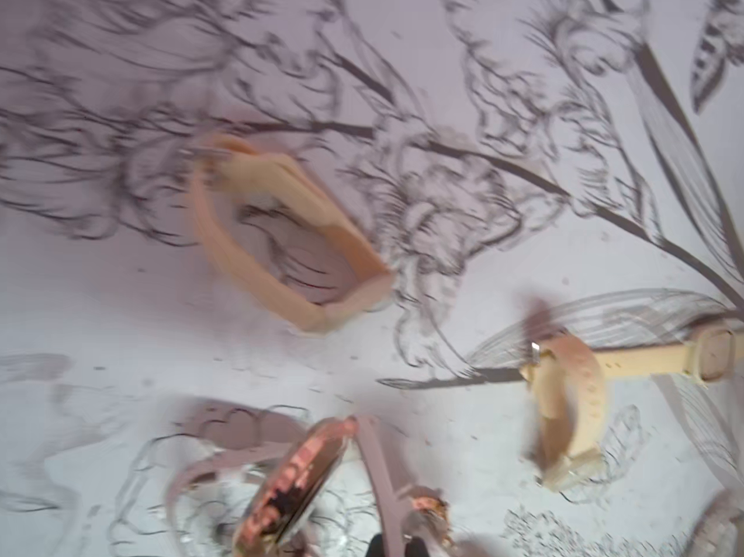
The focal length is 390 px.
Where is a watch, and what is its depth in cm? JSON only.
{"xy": [249, 171], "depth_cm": 12.4}
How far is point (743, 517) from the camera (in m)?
0.258
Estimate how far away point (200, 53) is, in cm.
12.9
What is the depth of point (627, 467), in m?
0.231
